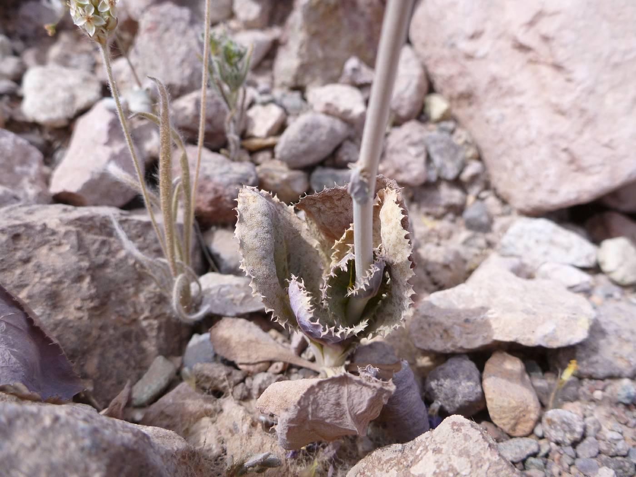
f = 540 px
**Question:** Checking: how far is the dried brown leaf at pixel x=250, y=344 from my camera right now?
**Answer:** 6.5 inches

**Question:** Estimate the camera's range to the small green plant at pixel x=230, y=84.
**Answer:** 8.4 inches

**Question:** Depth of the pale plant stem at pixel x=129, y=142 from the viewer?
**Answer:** 5.7 inches

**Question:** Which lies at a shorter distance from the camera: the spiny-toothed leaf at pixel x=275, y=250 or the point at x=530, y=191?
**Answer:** the spiny-toothed leaf at pixel x=275, y=250

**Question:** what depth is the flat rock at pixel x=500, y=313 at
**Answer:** 6.5 inches

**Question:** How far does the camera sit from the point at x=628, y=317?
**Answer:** 7.2 inches

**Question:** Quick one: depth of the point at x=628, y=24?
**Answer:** 8.3 inches

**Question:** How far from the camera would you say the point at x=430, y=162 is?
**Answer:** 9.8 inches

